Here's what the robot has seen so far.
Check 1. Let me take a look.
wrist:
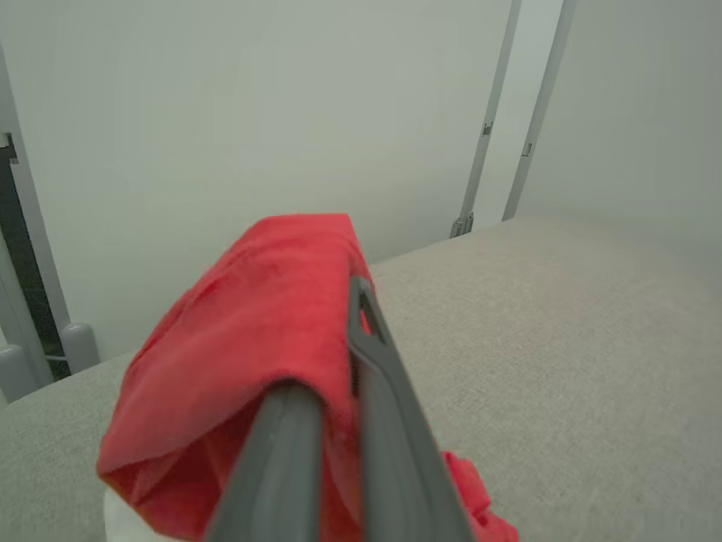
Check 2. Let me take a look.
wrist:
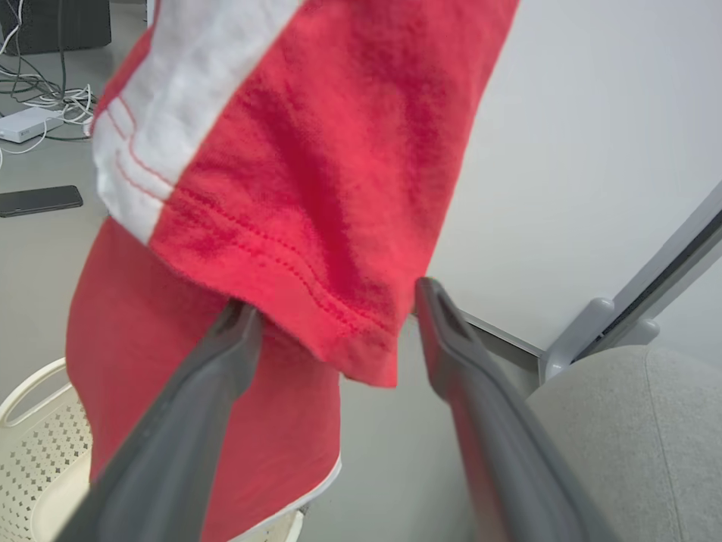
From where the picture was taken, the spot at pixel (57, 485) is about 0.39 m away.
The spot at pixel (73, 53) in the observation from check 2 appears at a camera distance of 1.56 m.
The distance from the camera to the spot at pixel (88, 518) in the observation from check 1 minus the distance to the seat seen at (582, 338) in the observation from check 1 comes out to -0.18 m.
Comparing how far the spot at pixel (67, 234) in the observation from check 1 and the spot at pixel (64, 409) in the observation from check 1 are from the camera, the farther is the spot at pixel (67, 234) in the observation from check 1.
